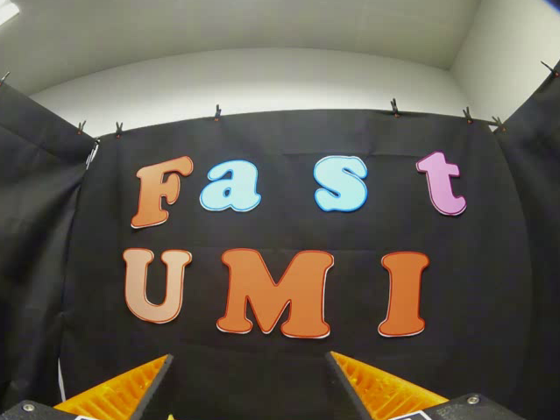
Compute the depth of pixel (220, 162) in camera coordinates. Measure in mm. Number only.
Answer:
1112
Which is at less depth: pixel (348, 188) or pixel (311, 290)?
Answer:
pixel (311, 290)
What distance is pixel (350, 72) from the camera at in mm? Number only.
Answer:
1928
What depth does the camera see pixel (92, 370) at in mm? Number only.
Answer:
771
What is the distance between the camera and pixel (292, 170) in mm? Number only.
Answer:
1050
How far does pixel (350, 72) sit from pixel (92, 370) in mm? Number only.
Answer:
2586
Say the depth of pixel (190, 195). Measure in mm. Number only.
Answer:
1063
